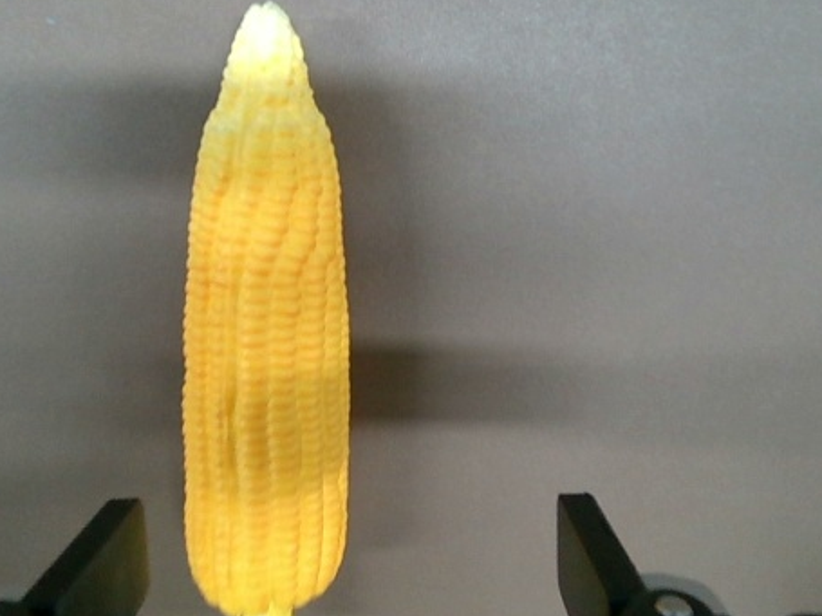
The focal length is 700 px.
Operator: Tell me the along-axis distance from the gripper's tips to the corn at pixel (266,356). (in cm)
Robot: 3.3
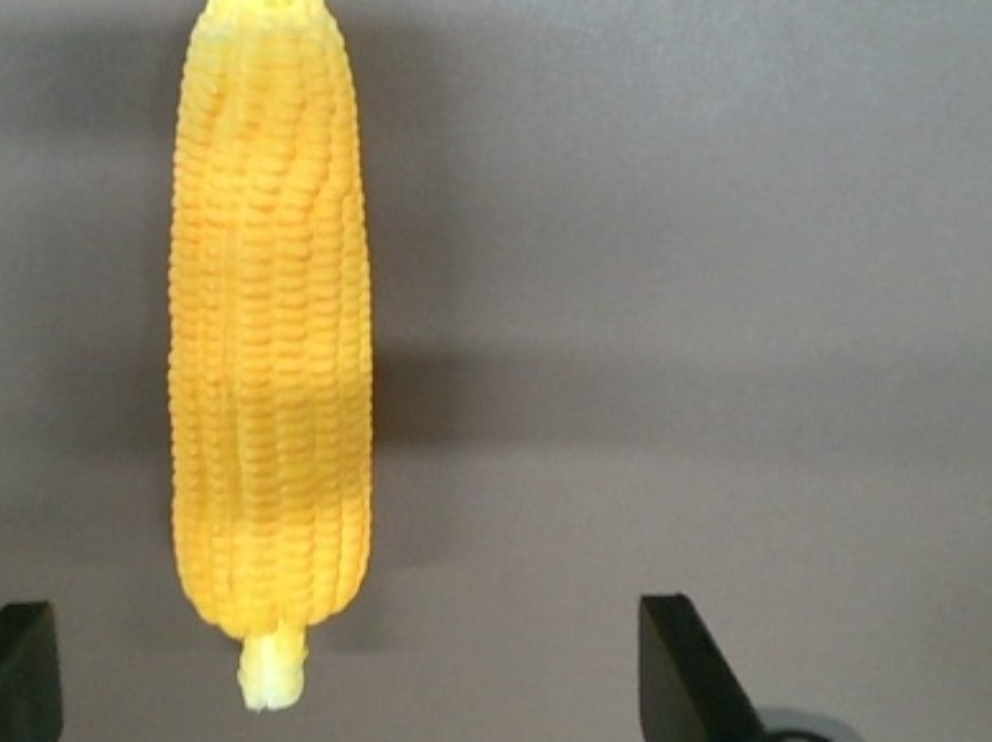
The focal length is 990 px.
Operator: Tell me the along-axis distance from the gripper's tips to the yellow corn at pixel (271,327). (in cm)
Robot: 6.7
